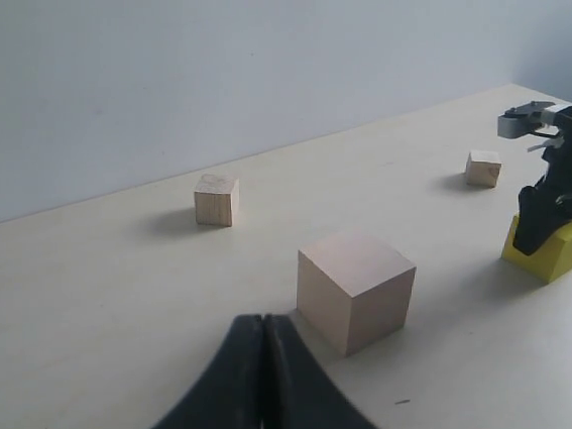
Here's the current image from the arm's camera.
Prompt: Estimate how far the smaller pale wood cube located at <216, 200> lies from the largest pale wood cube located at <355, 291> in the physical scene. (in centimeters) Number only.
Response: 26.2

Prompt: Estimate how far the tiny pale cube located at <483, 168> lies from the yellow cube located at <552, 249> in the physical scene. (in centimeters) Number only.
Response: 21.5

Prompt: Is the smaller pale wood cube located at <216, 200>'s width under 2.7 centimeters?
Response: no

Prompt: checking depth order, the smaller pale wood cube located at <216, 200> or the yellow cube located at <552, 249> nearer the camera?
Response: yellow cube

